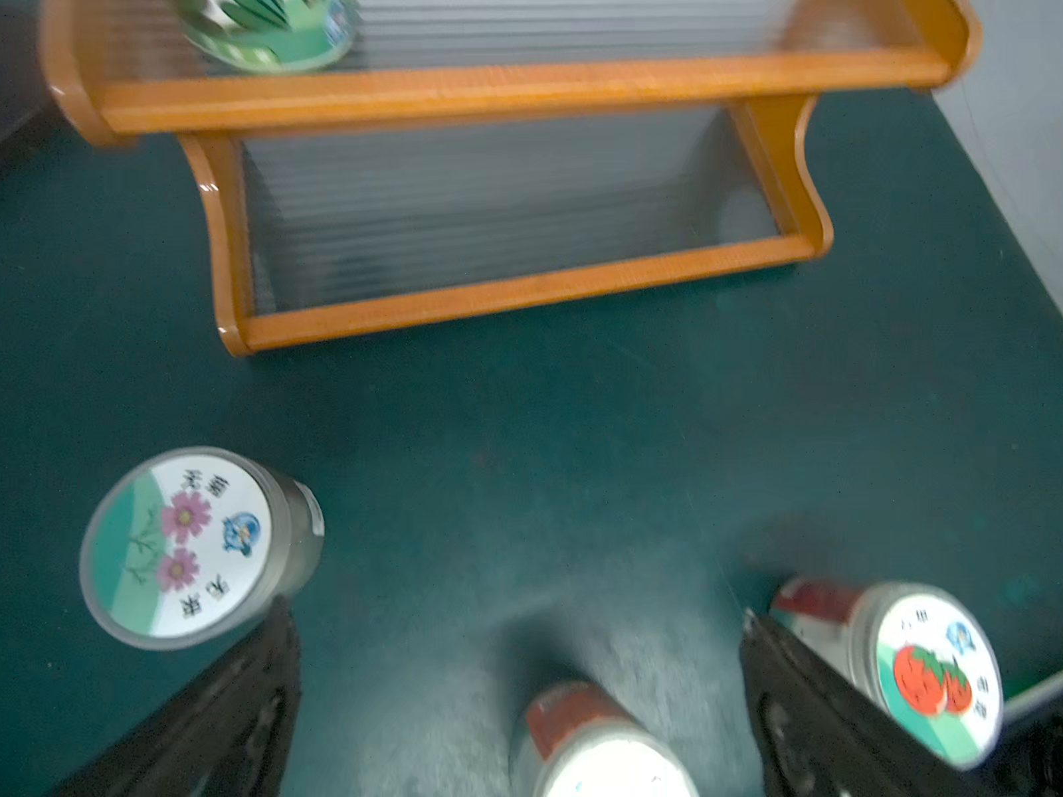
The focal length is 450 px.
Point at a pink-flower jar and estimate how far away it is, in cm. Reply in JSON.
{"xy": [203, 540], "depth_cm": 20.7}
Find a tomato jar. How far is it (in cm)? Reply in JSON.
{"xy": [903, 640], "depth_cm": 25.0}
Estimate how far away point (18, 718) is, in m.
0.245
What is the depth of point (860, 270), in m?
0.434
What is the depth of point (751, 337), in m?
0.392
